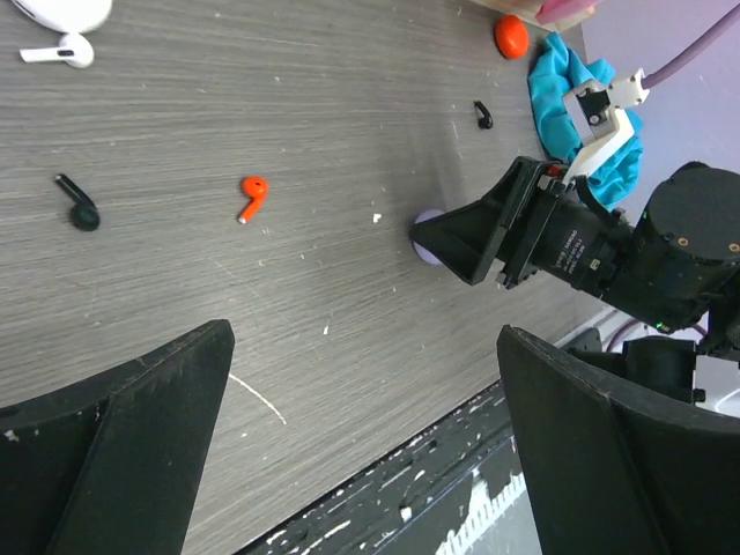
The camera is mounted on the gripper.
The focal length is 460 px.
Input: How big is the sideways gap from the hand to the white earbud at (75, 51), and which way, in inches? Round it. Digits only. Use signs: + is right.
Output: -6
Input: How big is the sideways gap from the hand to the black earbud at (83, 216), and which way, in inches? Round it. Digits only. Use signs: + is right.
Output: -6
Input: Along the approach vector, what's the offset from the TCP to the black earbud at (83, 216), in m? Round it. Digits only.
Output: 0.09
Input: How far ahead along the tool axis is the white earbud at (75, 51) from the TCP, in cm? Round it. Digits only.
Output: 16
